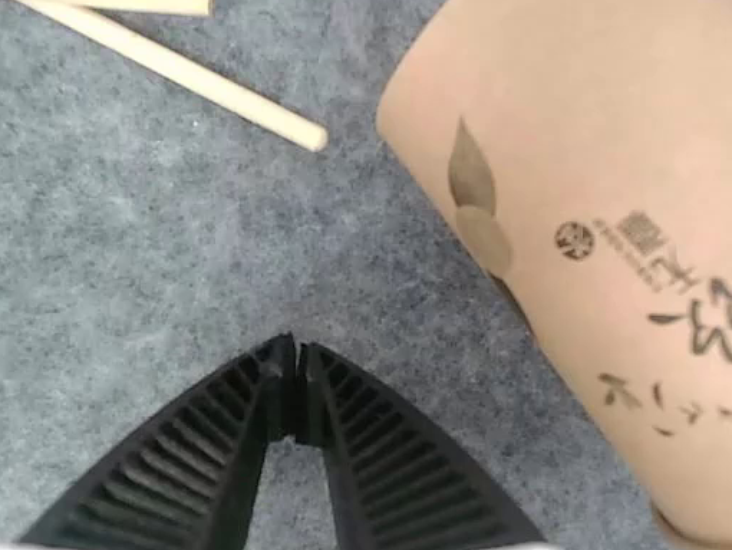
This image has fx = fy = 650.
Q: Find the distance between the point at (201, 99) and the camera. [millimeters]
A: About 140 mm
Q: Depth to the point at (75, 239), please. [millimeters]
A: About 136 mm
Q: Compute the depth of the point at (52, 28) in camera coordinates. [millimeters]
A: About 140 mm
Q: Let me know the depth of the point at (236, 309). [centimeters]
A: About 13.6 cm
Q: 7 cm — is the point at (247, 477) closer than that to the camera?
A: Nope
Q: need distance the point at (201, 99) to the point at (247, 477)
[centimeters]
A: About 8.1 cm
